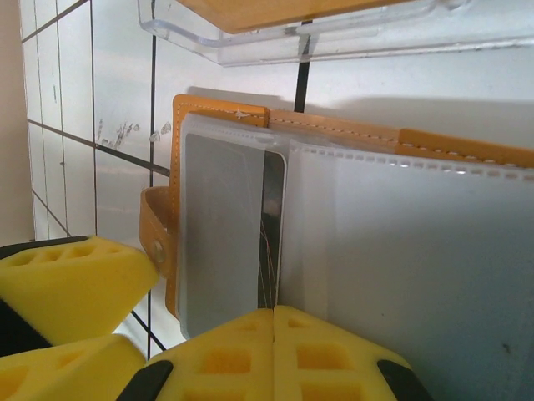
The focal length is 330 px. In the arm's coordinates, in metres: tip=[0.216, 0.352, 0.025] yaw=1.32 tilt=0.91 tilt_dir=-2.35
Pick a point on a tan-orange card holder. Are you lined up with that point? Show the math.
Tan-orange card holder: pixel (160, 208)
Going straight down, the gripper lands at: (305, 313)
Error right in the picture ≈ -0.068 m
Error up in the picture ≈ 0.031 m
Picture right, in the arm's axes = (cos(yaw), sin(yaw)) = (cos(1.32), sin(1.32)) = (0.248, 0.969)
Picture up, in the arm's axes = (-sin(yaw), cos(yaw)) = (-0.969, 0.248)
Move = error right × picture right + error up × picture up = -0.068 × (0.248, 0.969) + 0.031 × (-0.969, 0.248) = (-0.047, -0.058) m
Goal = tip + move = (0.216, 0.352) + (-0.047, -0.058) = (0.169, 0.294) m
Length of the move = √((-0.047)² + (-0.058)²) = 0.075 m
Lined up (within 0.02 m)? 0.075 ≥ 0.02, so no
